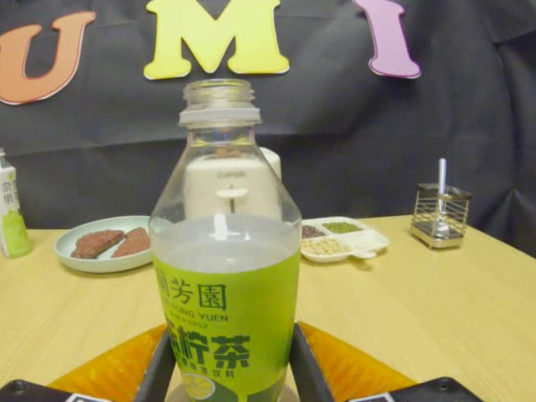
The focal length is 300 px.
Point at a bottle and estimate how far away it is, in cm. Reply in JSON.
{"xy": [224, 222], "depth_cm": 10.1}
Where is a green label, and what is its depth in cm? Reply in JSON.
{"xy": [228, 308], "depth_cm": 9.9}
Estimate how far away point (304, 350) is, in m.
0.115
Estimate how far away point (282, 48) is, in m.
0.590
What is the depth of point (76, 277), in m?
0.359
